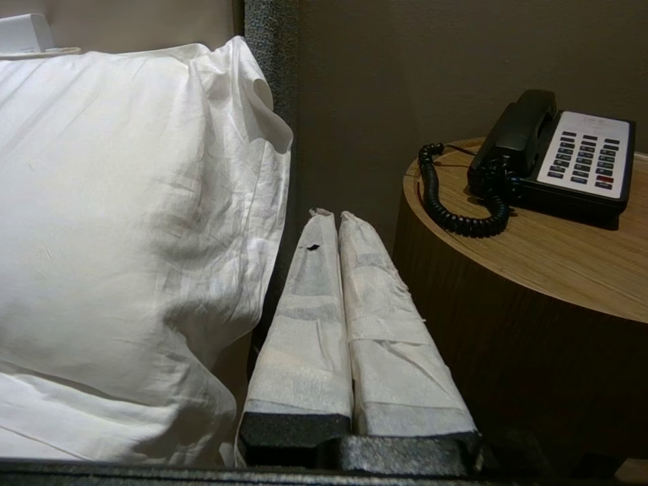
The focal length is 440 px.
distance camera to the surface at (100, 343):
26.1 cm
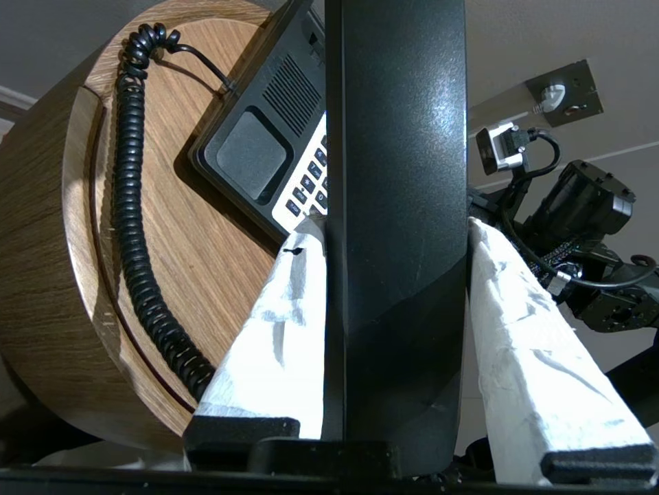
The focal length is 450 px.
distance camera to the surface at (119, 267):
27.5 cm
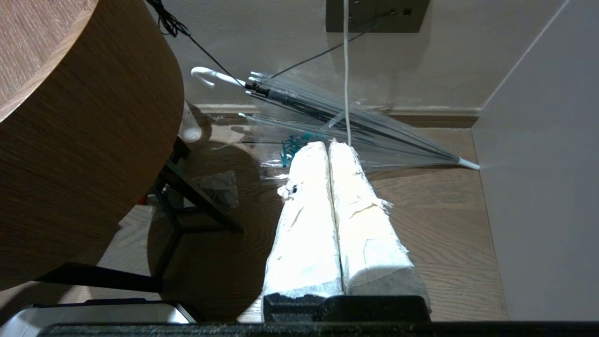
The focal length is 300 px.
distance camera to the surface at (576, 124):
45.0 cm
